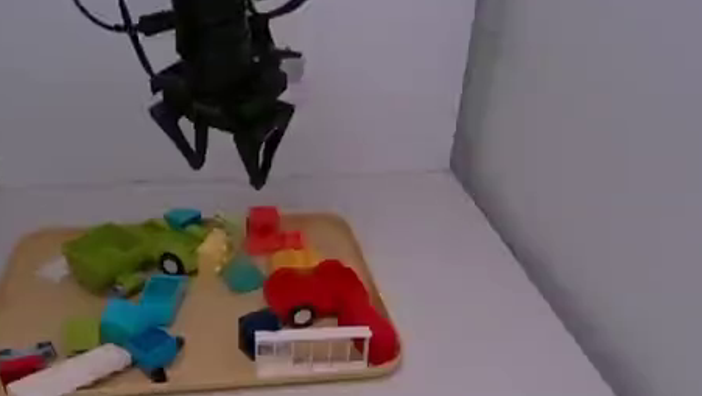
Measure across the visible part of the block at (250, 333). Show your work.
Physical size ≈ 4.0 cm
Edge pixels: (240, 346), (269, 311)
Size in the image = sqrt((269 - 240)^2 + (346 - 311)^2) = 45 px
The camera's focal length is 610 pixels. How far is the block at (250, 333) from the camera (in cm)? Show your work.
Distance from the camera = focal length * physical size / size in the image = 610 * 4.0 / 45 = 54.2 cm
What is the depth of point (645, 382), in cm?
50.3
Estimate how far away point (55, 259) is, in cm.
66.2
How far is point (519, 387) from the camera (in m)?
0.515
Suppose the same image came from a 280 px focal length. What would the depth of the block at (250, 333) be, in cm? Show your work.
Distance from the camera = focal length * physical size / size in the image = 280 * 4.0 / 45 = 24.9 cm
